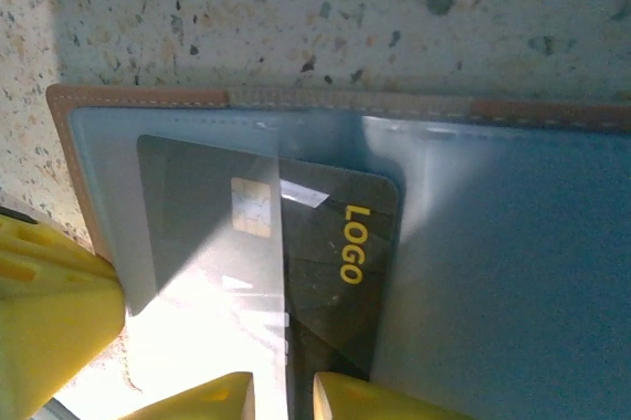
side shift to align with the dark card seen at 333,263: Right: 9 millimeters.
fingers to the dark card seen at 333,263 forward along the tool axis: 5 millimeters.
